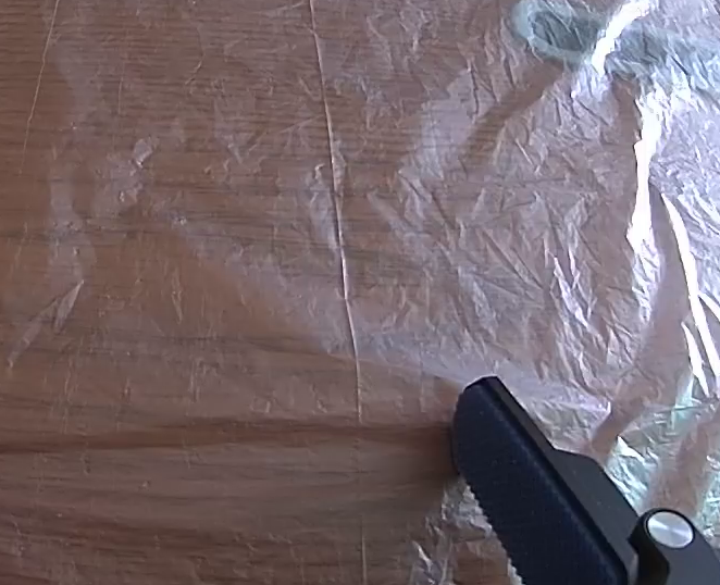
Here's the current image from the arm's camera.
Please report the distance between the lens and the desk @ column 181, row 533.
The desk @ column 181, row 533 sits 10.2 centimetres from the camera.
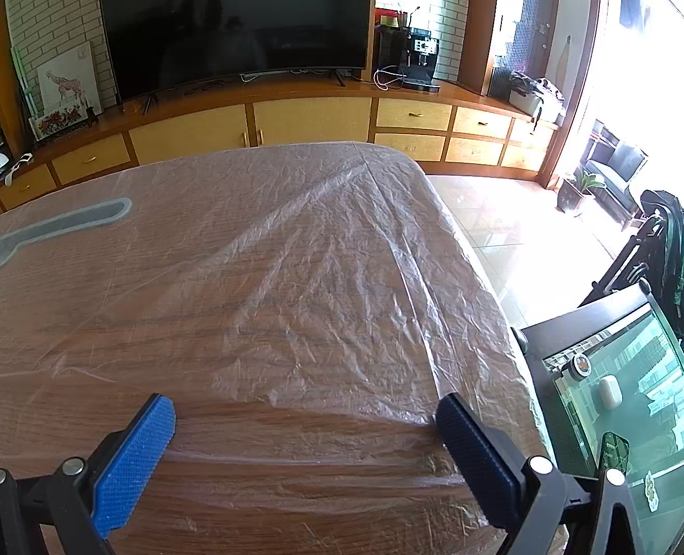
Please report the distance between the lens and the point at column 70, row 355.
The point at column 70, row 355 sits 10.6 centimetres from the camera.
